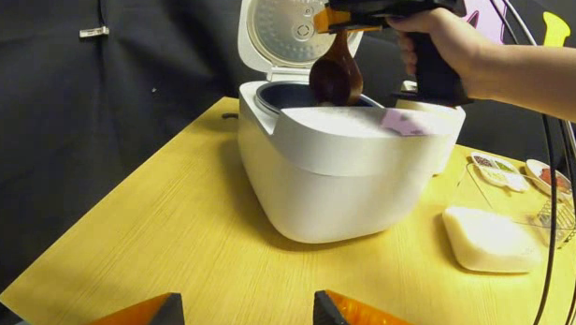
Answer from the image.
depth at the spot at x=95, y=151: 78 cm
which nearer the spot at x=42, y=23 vs the spot at x=262, y=285: the spot at x=262, y=285
measured depth of the spot at x=201, y=198: 43 cm
range to the spot at x=56, y=271: 25 cm
the spot at x=239, y=185 range from camera: 48 cm
